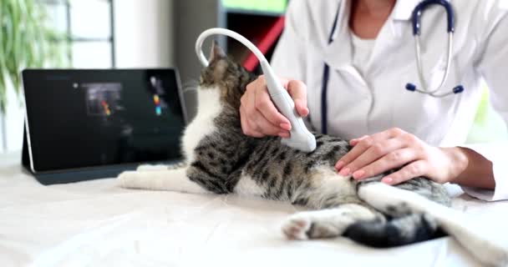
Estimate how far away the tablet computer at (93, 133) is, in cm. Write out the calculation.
Edges: (24, 125), (184, 125)
Actual span: about 36.0 cm
Apparent span = 184 - 24 = 160 px
Focal length: about 470 px
Distance from the camera = focal length * actual span / apparent span = 470 * 36.0 / 160 = 105.8 cm
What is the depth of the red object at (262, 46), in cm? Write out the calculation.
Edges: (284, 17), (246, 68)
Actual span: about 32.9 cm
Apparent span = sqrt((284 - 246)^2 + (68 - 17)^2) = 64 px
Distance from the camera = focal length * actual span / apparent span = 470 * 32.9 / 64 = 241.6 cm
